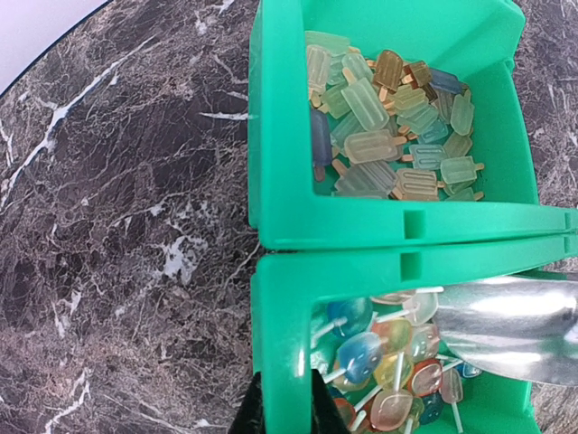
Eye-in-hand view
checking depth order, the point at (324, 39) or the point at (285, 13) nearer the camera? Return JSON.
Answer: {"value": "point at (285, 13)"}
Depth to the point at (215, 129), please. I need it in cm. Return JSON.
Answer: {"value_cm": 18.9}
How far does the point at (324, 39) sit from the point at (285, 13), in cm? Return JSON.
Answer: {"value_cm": 8.8}
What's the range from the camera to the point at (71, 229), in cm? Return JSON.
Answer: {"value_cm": 19.0}
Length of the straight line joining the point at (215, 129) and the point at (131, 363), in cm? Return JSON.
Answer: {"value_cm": 16.6}
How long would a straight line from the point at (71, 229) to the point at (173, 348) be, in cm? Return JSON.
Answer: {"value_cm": 11.3}
